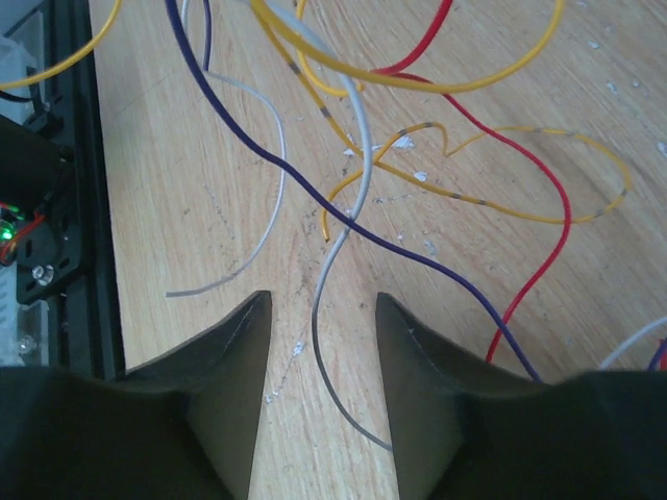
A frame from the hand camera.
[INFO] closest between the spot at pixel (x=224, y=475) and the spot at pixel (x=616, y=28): spot at pixel (x=224, y=475)
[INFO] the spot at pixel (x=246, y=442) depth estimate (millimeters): 109
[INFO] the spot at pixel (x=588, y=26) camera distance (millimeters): 202
